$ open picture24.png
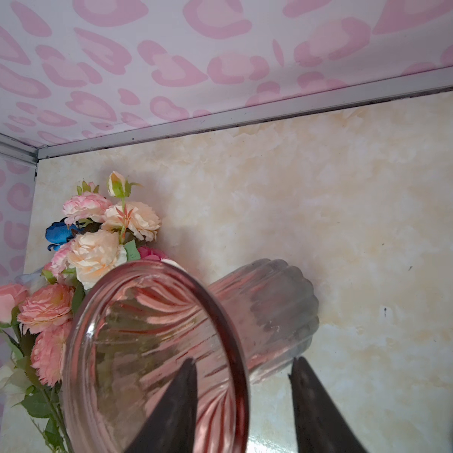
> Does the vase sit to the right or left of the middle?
left
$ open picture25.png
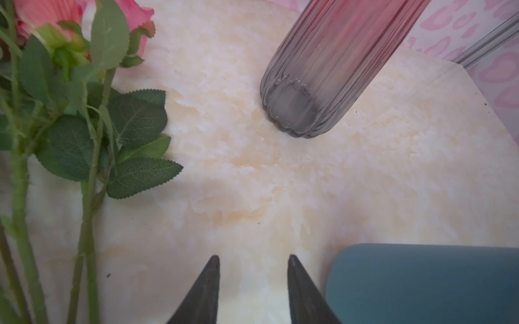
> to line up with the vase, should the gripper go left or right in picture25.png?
right
